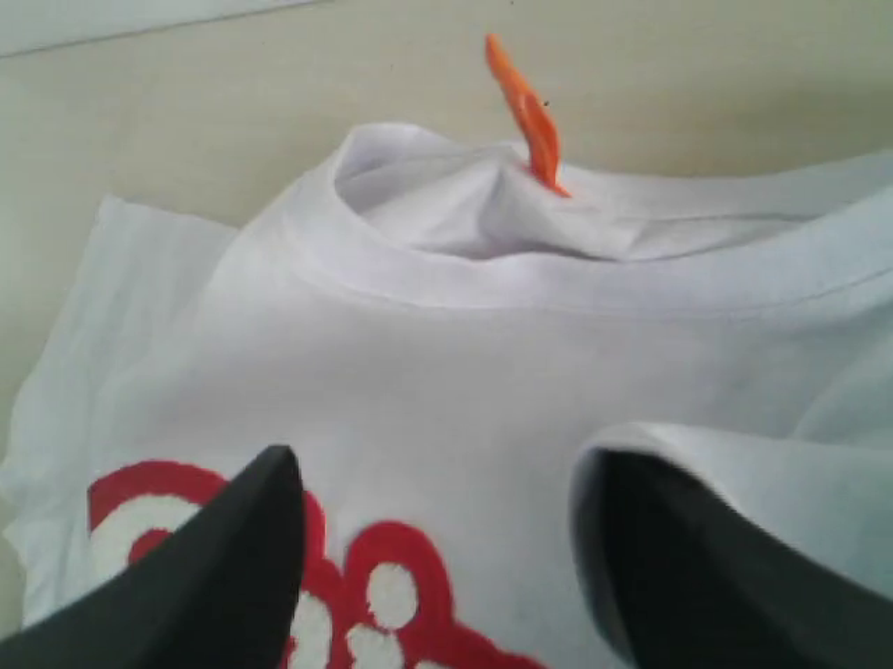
The fingertips would come level with the orange neck tag located at (x=523, y=117) after a forward move of 2.0 inches.
To reach the orange neck tag located at (x=523, y=117), the hand has to go right.
